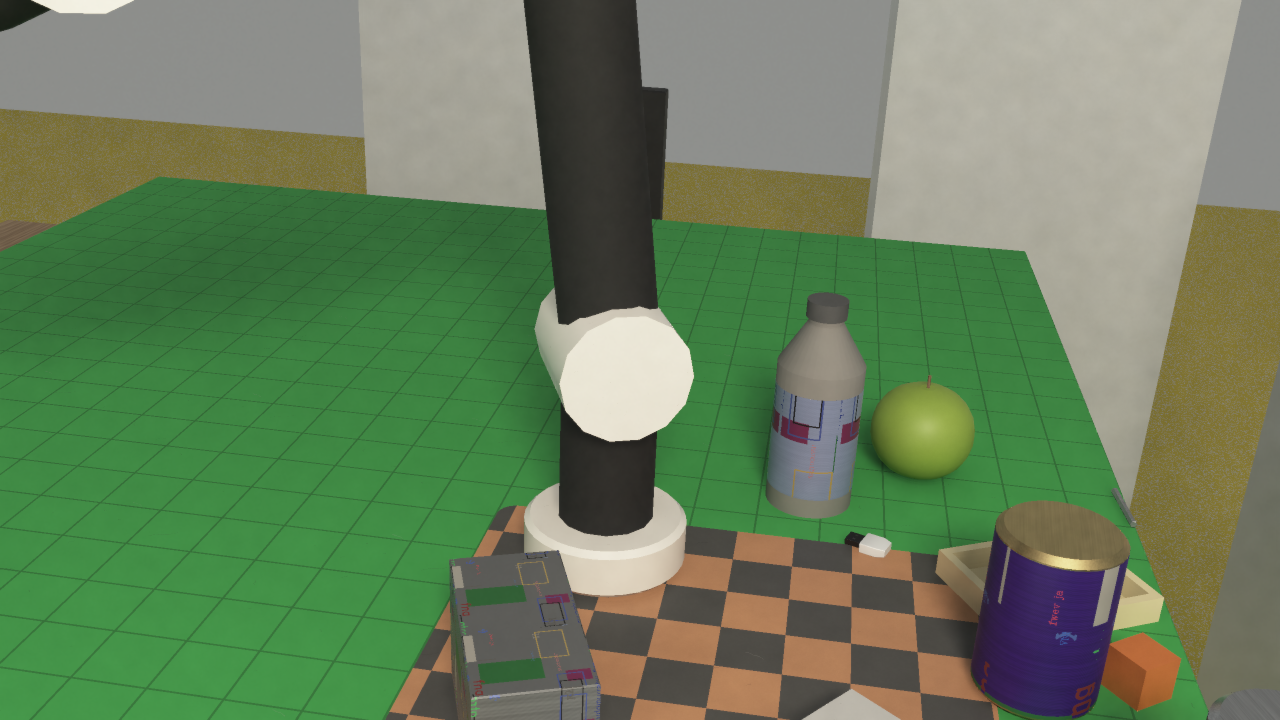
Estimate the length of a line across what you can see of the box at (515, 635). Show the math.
True size ≈ 7.1 cm
Edges: (451, 637), (584, 634)
Apparent size = √((584 − 451)² + (637 − 634)²) = 133 px
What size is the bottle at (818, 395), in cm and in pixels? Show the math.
True size ≈ 16.9 cm
Edges: (807, 517), (828, 293)
Apparent size = √((828 − 807)² + (517 − 293)²) = 225 px
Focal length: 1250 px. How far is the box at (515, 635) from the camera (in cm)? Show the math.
Distance = focal length × true size ÷ apparent size = 1250 × 7.1 ÷ 133 = 66.7 cm
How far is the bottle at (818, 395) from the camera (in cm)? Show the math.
Distance = focal length × true size ÷ apparent size = 1250 × 16.9 ÷ 225 = 93.9 cm
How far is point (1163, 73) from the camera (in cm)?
213.2
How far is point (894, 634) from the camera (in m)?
0.801
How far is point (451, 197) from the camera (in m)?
3.240
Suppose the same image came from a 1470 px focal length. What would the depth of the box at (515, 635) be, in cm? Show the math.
Distance = focal length × true size ÷ apparent size = 1470 × 7.1 ÷ 133 = 78.5 cm
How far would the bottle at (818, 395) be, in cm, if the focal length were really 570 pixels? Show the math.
Distance = focal length × true size ÷ apparent size = 570 × 16.9 ÷ 225 = 42.8 cm
